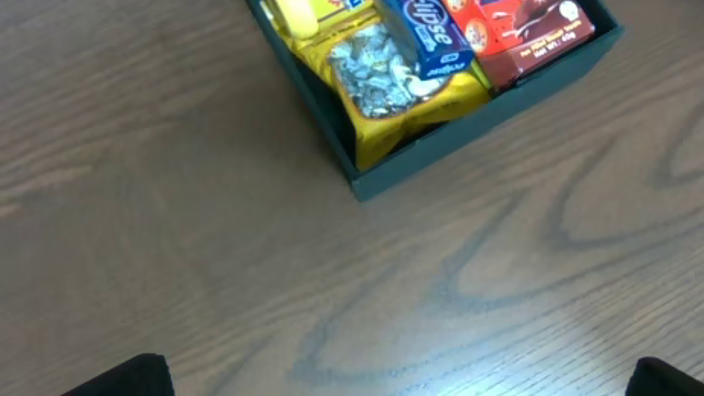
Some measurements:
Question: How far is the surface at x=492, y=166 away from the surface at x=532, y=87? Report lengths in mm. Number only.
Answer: 76

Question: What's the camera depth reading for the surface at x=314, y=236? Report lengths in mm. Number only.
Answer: 375

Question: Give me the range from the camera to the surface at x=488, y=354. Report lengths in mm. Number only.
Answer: 348

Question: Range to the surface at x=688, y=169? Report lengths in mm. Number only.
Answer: 357

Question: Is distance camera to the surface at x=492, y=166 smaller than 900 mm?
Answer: yes

